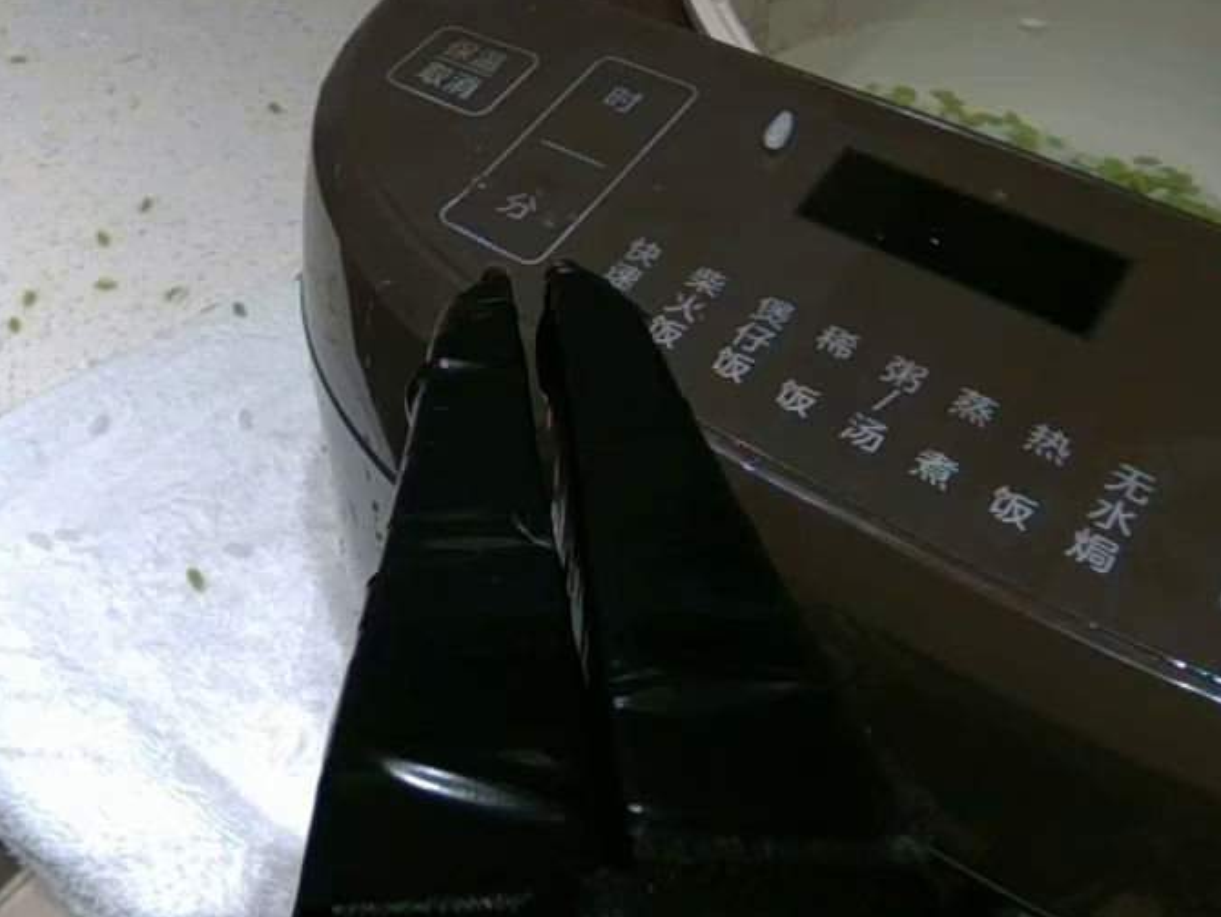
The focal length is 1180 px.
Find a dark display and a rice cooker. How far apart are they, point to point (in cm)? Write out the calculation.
Dark display: pixel (1003, 256), depth ≈ 16.3 cm
Rice cooker: pixel (1181, 493), depth ≈ 13.9 cm
Offset in the image plane ≈ 3.2 cm
Depth offset = 16.3 − 13.9 = 2.4 cm
Distance = √(offset in the image plane² + depth offset²) = √(3.2² + 2.4²) = 4.0 cm
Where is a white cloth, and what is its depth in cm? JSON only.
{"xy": [112, 697], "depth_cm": 32.9}
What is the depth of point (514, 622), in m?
0.087
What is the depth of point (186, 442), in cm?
38.9
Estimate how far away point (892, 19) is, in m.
0.373
